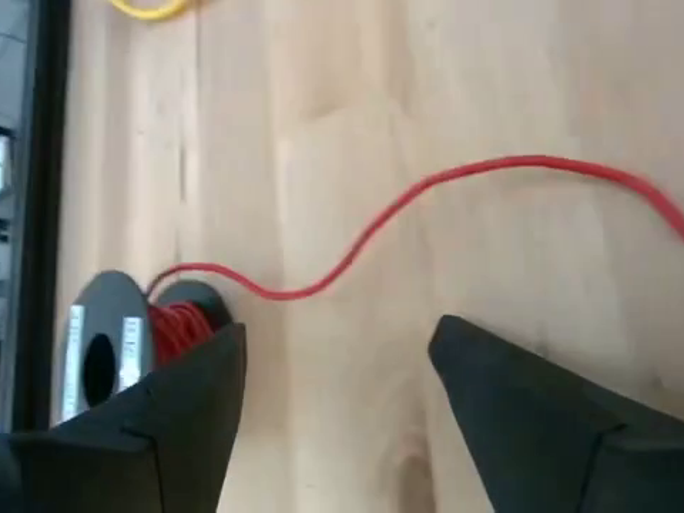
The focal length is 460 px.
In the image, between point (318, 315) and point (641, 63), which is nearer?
point (641, 63)

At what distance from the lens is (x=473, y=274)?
4.55 inches

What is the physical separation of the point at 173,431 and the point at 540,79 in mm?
108

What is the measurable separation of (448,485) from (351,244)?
0.225 feet

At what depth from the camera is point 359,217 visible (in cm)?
13.8

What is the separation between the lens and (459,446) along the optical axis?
0.114m

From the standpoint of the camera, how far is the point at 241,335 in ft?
0.306

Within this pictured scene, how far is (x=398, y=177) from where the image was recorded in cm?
13.1

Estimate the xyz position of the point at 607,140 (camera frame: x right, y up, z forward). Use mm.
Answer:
(56, 25, 102)

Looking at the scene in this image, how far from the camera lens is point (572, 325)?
102mm

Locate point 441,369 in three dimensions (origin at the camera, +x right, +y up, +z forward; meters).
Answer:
(0.023, -0.026, 0.109)

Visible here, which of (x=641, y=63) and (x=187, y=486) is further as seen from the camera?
(x=641, y=63)

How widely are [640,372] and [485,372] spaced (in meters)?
0.033

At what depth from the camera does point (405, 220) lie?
0.421 ft

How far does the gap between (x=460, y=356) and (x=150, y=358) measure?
0.302 feet

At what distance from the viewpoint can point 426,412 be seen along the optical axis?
11.9 centimetres

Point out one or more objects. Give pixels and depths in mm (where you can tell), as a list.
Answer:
- bench [493, 86]: 118 mm
- thin red cord [409, 195]

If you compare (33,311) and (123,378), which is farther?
(33,311)
